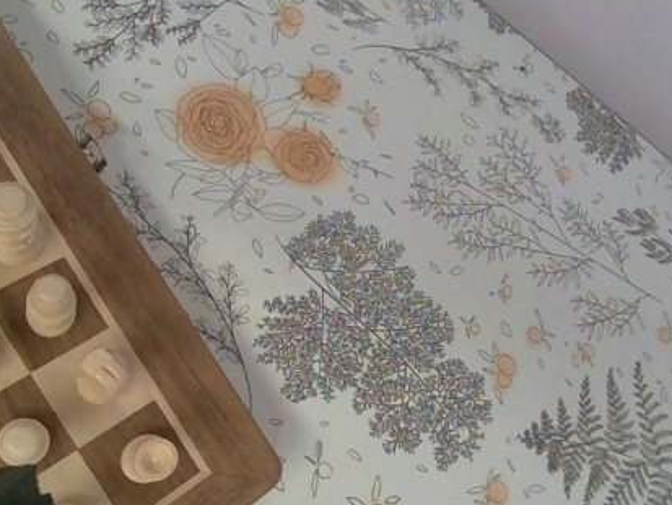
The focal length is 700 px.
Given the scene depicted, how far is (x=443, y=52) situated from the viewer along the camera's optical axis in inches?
14.70

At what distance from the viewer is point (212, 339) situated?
0.292 metres

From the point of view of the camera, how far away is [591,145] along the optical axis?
395 mm

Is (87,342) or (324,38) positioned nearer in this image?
(87,342)

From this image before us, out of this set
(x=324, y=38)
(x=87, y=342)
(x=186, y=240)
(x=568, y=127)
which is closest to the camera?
(x=87, y=342)

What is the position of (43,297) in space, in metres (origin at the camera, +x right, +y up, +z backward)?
(-0.089, -0.014, -0.216)

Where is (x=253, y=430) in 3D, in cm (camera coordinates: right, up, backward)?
(-3.1, -6.7, -26.5)

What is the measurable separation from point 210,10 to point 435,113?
12.2 cm

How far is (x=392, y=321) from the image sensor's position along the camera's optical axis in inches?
12.73

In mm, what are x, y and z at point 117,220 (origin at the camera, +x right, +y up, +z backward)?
(-81, 12, -266)

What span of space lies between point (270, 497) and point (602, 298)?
8.06 inches

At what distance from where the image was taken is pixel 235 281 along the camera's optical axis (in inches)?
11.90

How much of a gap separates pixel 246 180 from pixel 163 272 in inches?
2.21

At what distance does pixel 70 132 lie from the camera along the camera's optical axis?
268 millimetres

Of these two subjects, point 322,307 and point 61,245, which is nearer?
point 61,245

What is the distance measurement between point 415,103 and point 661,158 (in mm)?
167

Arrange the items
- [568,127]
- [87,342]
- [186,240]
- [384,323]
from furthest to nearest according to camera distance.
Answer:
[568,127] → [384,323] → [186,240] → [87,342]

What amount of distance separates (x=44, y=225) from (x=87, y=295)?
2.9cm

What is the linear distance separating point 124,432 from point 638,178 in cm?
31.4

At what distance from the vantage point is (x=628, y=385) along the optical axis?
1.191ft

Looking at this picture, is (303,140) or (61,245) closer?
(61,245)

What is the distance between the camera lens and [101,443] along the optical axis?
0.245 m

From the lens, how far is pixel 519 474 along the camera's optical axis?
32.7cm
